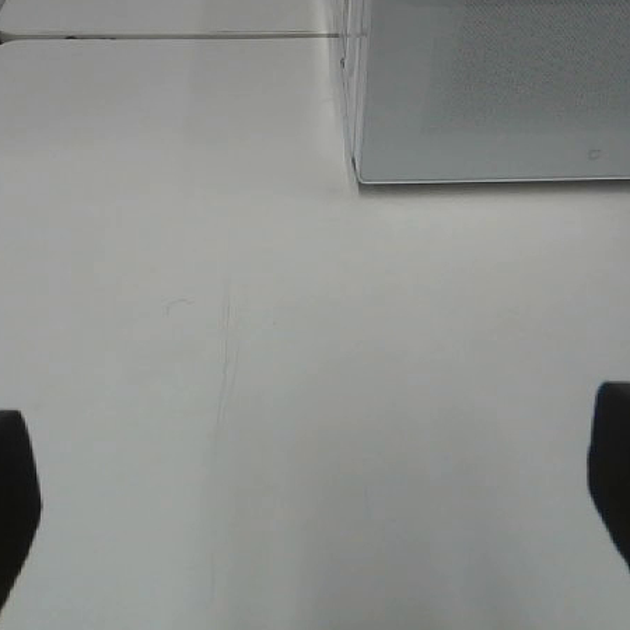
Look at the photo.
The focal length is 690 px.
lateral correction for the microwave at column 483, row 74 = right
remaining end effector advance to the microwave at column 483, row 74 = 0.37m
